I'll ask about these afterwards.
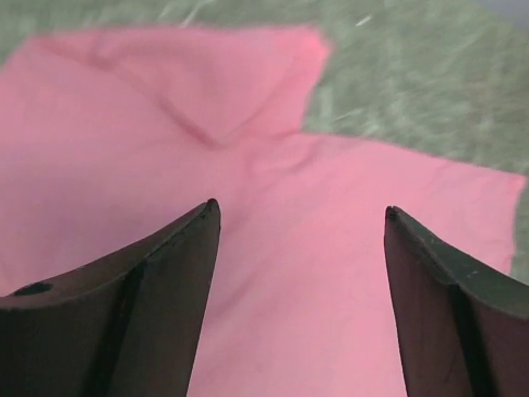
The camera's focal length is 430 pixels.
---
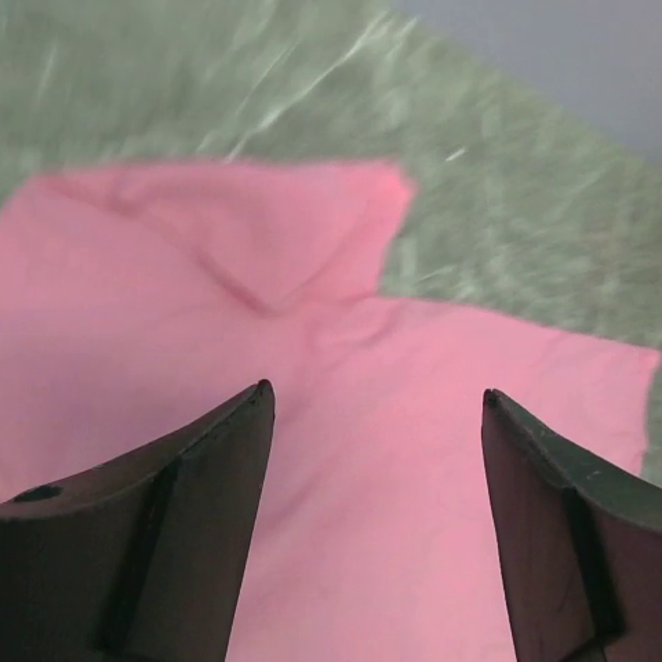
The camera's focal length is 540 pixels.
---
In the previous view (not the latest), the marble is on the right.
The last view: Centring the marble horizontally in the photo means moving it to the left.
